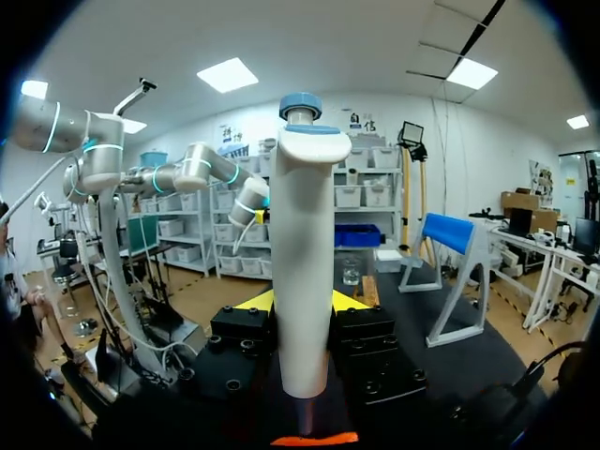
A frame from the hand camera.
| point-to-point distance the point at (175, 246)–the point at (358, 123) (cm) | 343 |
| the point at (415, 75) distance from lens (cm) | 170 |
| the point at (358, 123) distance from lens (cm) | 244 |
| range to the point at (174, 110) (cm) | 241 |
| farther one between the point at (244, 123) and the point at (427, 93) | point at (244, 123) |
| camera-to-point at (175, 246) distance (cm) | 281 |
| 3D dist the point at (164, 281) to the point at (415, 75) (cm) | 439 |
